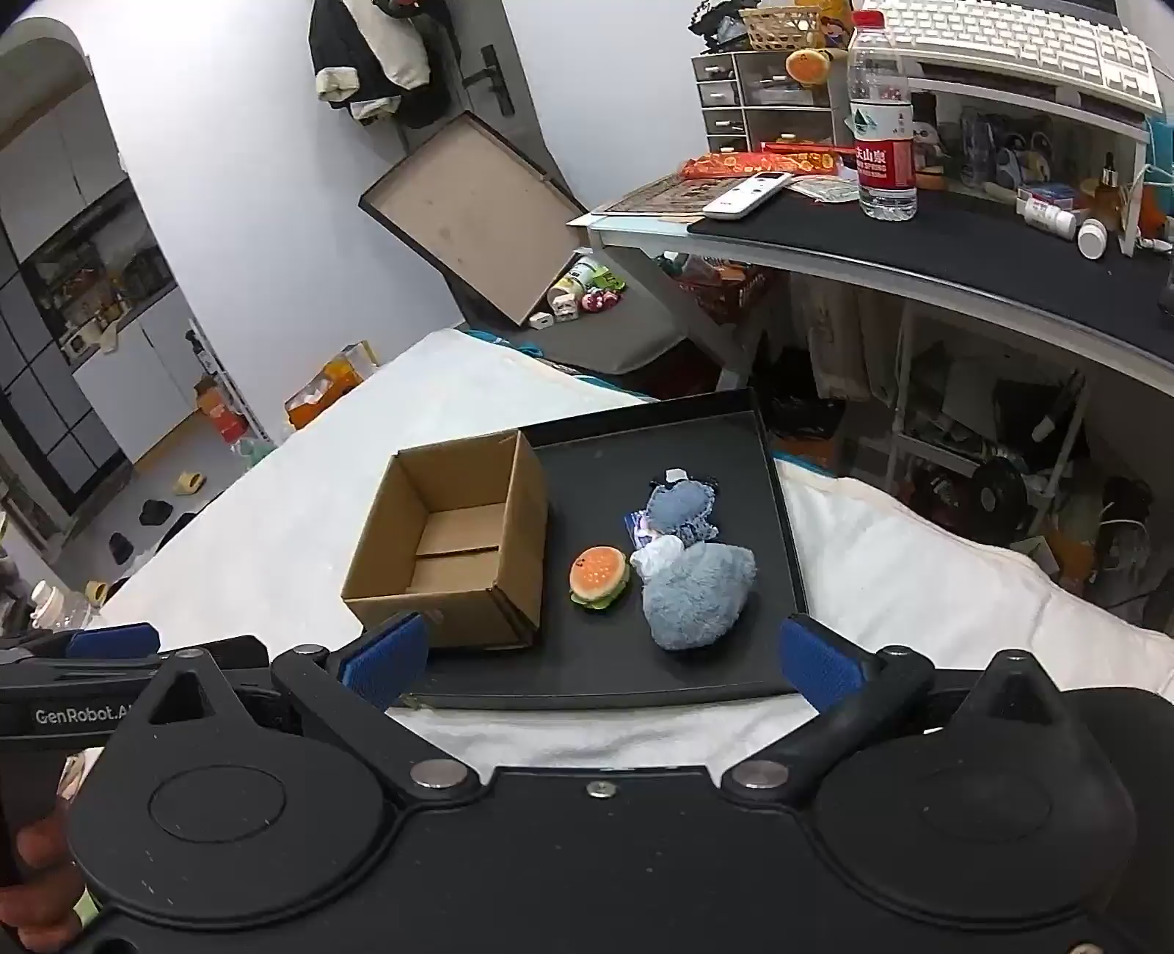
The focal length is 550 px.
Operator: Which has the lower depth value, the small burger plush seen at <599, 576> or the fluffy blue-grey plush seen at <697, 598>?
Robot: The fluffy blue-grey plush.
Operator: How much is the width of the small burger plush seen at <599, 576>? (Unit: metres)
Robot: 0.053 metres.
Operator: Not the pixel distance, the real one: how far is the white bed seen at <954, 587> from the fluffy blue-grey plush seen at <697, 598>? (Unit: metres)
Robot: 0.235 metres.
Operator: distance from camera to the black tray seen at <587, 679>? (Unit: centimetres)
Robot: 44.0 centimetres.
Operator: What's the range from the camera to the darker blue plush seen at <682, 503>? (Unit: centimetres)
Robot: 50.2 centimetres.
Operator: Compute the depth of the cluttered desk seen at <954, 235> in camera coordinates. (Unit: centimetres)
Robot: 40.1 centimetres.
